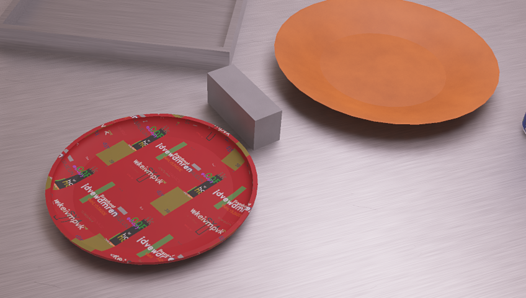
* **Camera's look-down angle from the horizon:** 42°
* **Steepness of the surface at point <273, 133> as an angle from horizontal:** 90°
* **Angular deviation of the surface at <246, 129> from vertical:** 0°
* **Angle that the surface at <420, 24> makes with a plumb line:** 66°
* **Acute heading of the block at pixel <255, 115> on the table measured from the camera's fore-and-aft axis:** 36°
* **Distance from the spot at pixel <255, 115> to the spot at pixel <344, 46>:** 0.19 m
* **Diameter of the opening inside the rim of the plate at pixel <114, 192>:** 0.16 m
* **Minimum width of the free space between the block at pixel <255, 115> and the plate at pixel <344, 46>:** 0.04 m
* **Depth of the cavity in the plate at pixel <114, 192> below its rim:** 0.01 m
